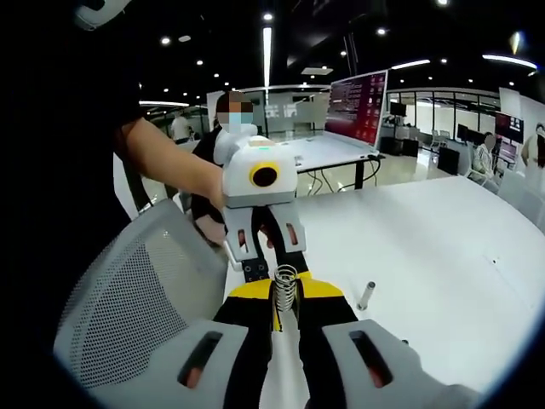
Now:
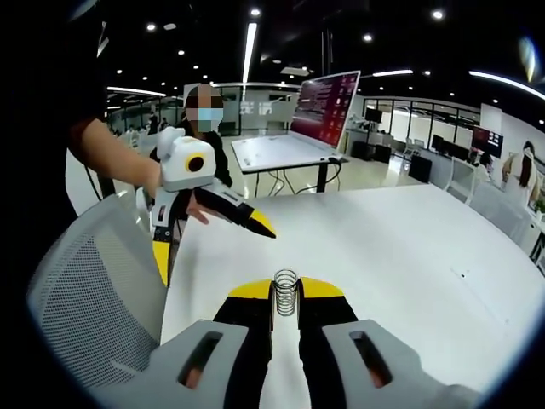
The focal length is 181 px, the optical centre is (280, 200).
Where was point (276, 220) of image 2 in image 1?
[322, 218]
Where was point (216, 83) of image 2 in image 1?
[239, 89]
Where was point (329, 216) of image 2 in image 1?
[370, 211]
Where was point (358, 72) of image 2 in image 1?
[385, 72]
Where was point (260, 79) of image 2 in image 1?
[281, 82]
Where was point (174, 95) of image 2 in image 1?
[198, 104]
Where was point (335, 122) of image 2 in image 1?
[369, 120]
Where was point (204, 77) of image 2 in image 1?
[226, 84]
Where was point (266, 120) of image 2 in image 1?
[293, 122]
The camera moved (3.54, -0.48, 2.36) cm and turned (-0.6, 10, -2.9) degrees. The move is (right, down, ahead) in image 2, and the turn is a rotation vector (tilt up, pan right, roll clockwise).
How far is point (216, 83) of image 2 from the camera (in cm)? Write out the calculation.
Match in image 1: (239, 89)
Lens distortion: too large to triangulate
Depth by eye ≈ 479.6 cm
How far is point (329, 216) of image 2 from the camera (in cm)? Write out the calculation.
Match in image 1: (370, 211)
Lens distortion: too large to triangulate
Depth by eye ≈ 47.2 cm
